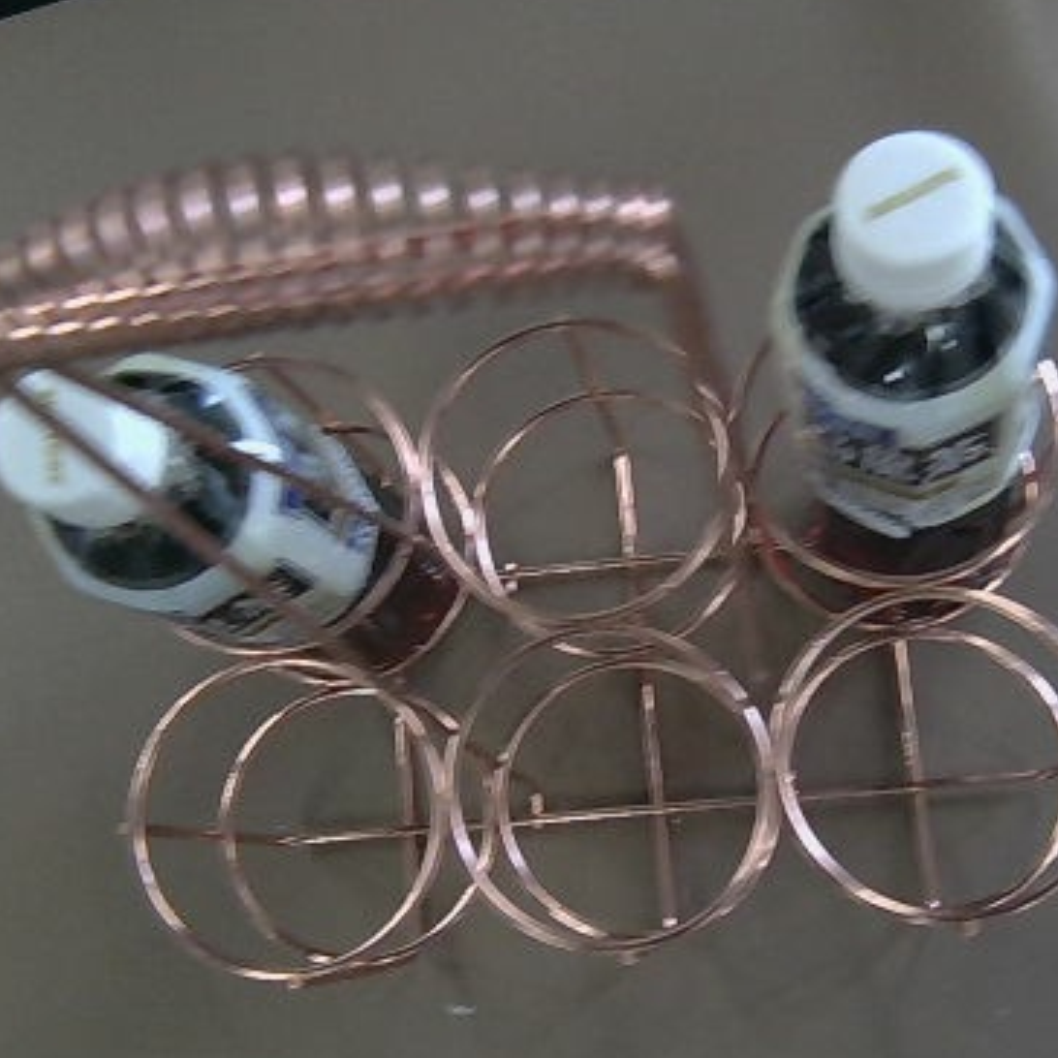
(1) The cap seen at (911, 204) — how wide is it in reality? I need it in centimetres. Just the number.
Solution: 3.3
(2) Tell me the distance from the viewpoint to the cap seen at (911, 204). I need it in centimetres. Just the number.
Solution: 28.5
